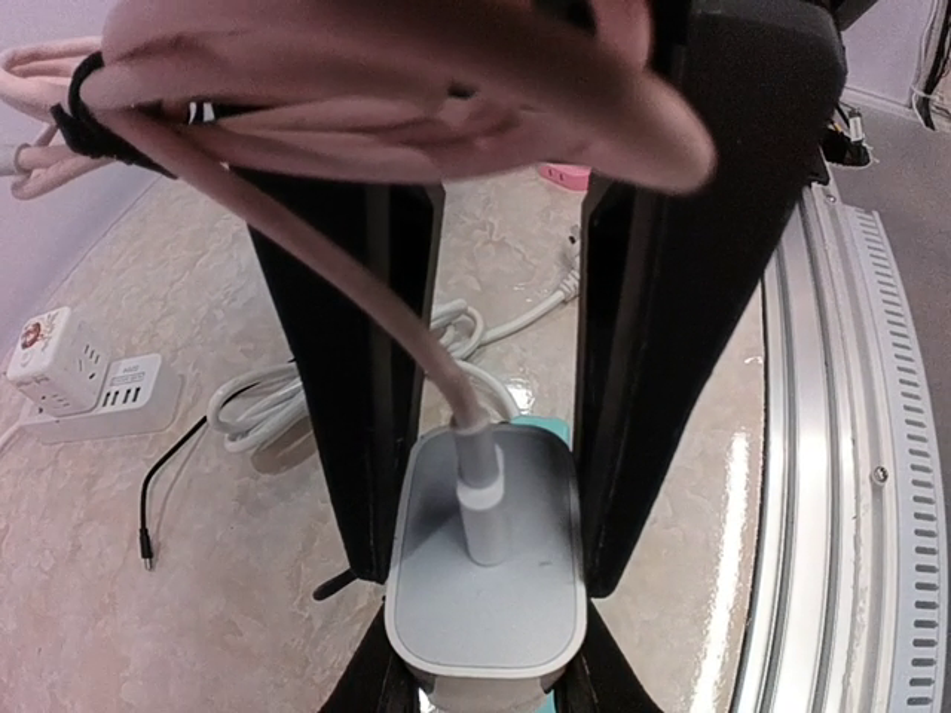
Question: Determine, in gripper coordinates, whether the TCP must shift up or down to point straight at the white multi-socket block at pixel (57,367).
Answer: down

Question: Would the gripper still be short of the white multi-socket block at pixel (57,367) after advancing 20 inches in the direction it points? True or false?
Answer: false

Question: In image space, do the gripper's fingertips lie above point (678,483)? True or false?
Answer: false

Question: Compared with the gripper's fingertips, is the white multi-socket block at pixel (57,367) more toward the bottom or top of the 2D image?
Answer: top

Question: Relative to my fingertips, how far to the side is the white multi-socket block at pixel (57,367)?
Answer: 11.1 inches to the left

